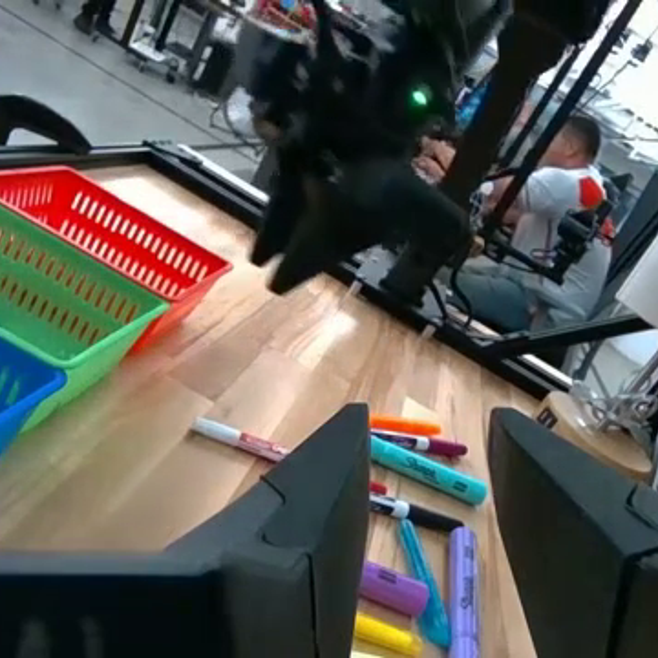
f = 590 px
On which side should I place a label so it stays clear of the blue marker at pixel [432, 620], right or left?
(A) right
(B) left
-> (B)
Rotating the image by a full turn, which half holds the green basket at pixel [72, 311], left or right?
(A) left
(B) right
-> (A)
